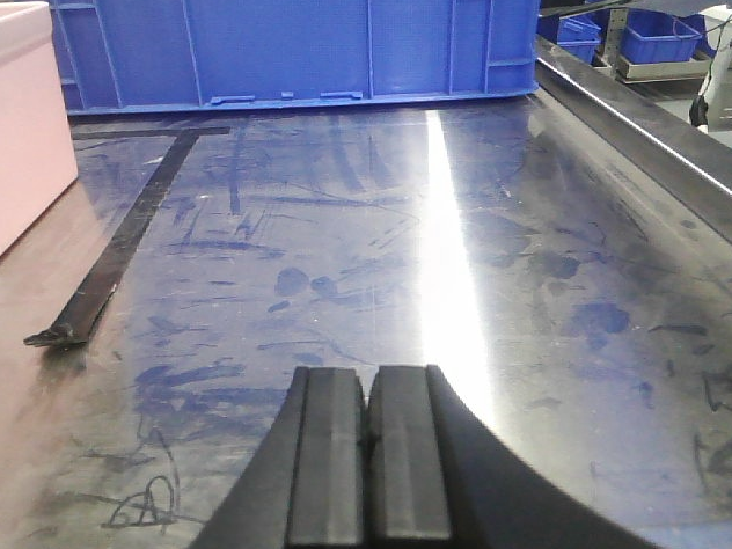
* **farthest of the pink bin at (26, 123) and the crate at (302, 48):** the crate
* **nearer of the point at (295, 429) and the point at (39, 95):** the point at (295, 429)
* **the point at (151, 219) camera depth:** 33.5 cm
